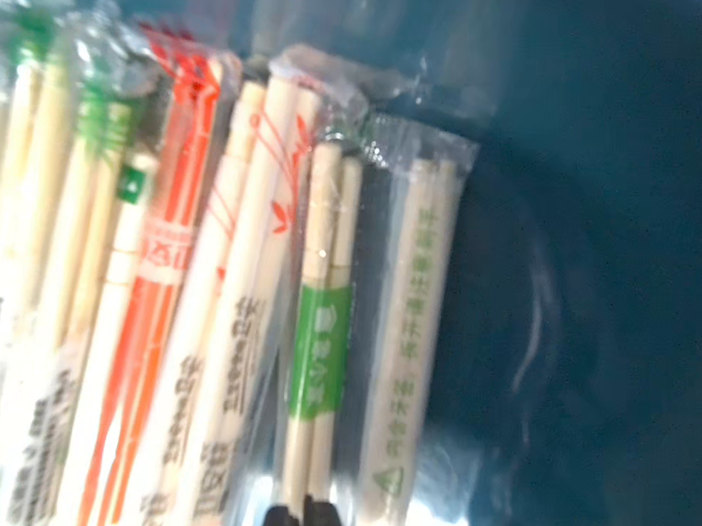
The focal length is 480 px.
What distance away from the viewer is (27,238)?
0.089 m

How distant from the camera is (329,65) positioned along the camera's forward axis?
0.320 ft

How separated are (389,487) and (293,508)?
2.3 cm

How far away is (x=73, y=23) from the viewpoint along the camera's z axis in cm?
8.4

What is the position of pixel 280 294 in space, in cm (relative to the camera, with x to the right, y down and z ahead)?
(-1.6, 0.6, 10.4)

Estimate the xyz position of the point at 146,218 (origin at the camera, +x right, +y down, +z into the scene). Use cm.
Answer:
(-4.3, -0.9, 9.5)

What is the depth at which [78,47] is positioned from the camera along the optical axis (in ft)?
0.279

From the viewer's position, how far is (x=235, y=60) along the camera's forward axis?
9.3cm

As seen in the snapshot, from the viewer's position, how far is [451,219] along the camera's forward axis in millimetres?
110

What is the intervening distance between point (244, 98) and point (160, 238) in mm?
32

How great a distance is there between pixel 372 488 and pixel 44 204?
92mm

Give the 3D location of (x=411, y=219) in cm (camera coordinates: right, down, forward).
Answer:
(1.2, -0.9, 10.6)

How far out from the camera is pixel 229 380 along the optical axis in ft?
0.339

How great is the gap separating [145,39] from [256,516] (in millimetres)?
100

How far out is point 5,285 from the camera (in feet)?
0.294

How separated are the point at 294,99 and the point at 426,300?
0.161ft

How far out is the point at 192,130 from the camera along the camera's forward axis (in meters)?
0.093

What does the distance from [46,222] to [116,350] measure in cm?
2.9
